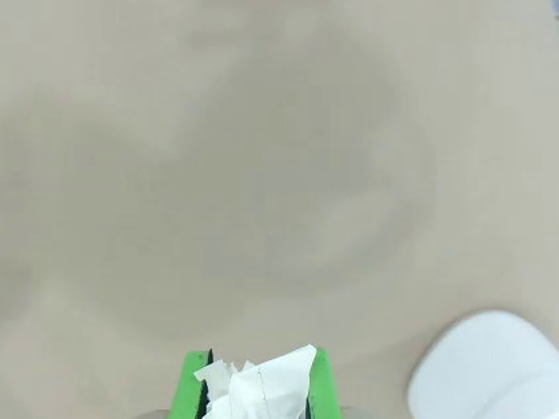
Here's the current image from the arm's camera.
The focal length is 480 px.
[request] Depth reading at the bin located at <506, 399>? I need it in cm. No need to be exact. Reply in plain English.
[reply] Roughly 29 cm from the viewpoint.
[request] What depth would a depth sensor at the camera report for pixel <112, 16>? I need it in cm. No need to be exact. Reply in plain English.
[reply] 28 cm.
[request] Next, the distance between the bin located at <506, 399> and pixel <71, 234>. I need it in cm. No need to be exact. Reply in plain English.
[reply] That's roughly 32 cm.
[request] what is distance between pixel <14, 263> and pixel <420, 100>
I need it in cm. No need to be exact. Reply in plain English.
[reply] About 31 cm apart.
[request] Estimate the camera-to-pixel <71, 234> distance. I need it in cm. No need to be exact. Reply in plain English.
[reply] Close to 32 cm.
